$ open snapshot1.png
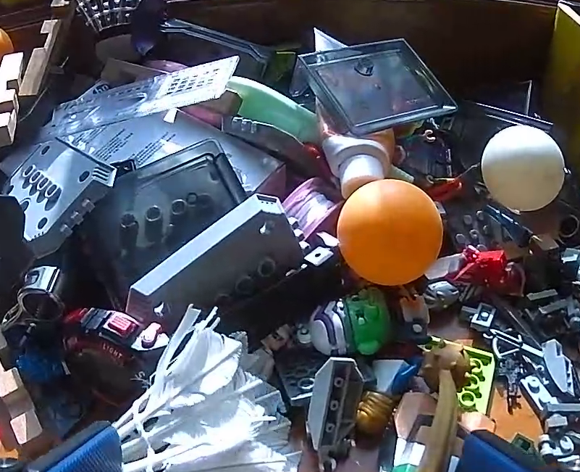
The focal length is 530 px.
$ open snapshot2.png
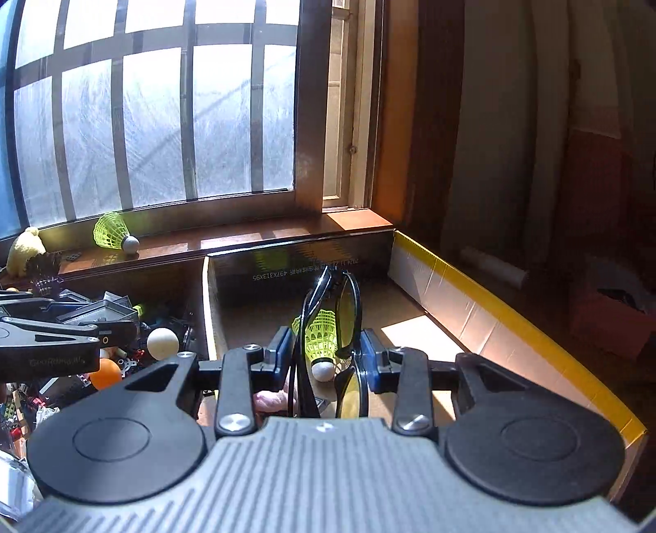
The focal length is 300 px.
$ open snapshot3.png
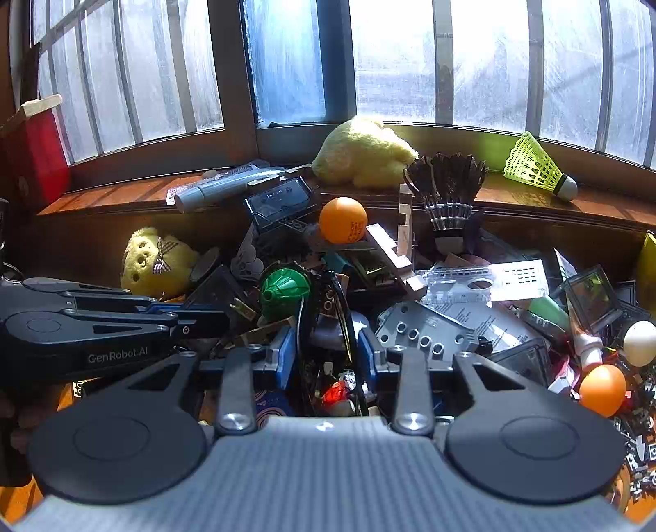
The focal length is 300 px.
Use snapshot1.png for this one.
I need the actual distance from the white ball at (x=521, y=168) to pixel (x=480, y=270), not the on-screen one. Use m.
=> 0.051 metres
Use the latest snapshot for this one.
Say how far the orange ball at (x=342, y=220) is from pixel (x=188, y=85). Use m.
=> 0.336 metres
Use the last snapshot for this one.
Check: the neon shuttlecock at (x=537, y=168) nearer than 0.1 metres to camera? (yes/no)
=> No
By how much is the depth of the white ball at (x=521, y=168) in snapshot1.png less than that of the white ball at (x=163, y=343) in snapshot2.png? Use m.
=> 0.080 metres
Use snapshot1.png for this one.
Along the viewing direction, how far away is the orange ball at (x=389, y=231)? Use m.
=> 0.193 metres
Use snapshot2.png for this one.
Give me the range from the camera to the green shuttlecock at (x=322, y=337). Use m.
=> 0.367 metres
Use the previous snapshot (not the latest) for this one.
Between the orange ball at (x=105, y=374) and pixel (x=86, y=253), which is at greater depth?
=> Pixel (x=86, y=253)
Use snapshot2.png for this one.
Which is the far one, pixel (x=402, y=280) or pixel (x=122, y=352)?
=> Pixel (x=402, y=280)
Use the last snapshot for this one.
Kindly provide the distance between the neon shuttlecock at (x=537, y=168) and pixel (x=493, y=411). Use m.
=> 0.298 metres
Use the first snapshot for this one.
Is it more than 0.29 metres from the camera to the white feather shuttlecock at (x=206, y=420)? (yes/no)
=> No
